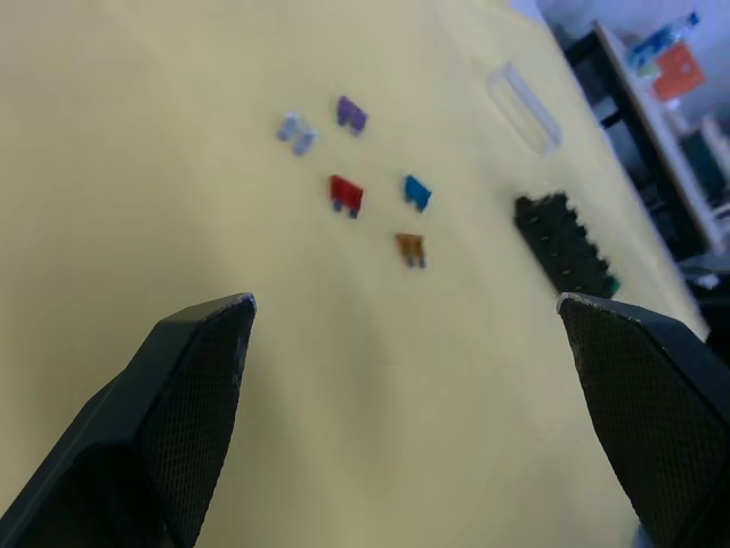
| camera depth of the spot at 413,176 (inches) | 10.5 |
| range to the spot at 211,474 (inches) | 3.0 |
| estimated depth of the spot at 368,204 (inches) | 9.6 |
